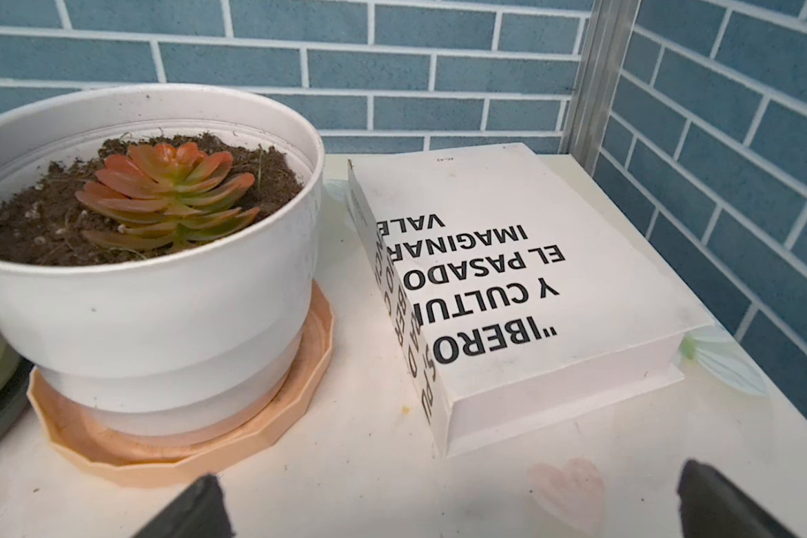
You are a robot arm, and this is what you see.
Is the robot's tool lined up with the wide white pot @ 147,296, allowing 50 mm of error?
No.
Tell me the along-axis distance from the gripper's tips to the wide white pot @ 147,296. A rough figure will do.
Roughly 57 mm.
